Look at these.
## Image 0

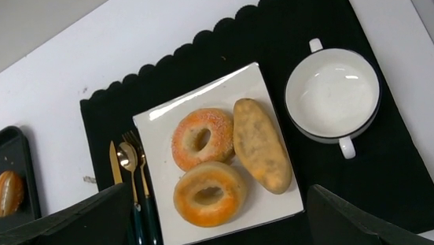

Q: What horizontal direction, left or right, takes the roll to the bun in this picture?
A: Left
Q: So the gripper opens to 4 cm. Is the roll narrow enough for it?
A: No
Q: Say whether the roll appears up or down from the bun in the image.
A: Up
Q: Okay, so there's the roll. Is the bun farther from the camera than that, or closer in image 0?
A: Farther
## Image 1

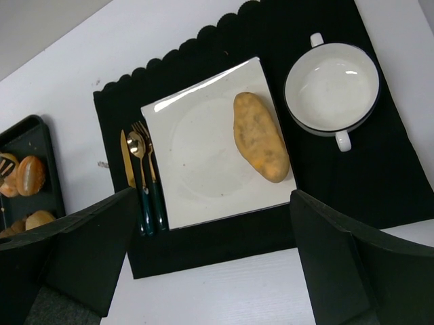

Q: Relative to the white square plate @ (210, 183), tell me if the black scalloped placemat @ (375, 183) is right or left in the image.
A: Right
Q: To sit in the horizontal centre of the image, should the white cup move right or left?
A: Left
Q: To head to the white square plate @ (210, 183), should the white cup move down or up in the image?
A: Down
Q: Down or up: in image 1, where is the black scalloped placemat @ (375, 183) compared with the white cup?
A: Down
